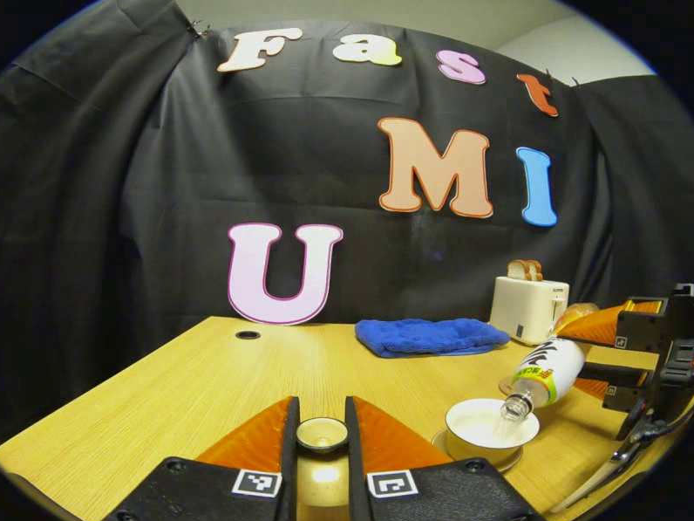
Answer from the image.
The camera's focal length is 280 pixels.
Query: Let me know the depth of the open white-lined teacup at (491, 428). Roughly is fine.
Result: Approx. 16 centimeters.
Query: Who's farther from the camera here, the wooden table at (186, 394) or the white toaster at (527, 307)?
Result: The white toaster.
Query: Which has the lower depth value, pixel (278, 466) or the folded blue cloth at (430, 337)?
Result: Pixel (278, 466).
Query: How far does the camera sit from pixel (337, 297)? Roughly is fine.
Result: Approx. 79 centimeters.
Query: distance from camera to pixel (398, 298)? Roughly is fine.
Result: Approx. 80 centimeters.
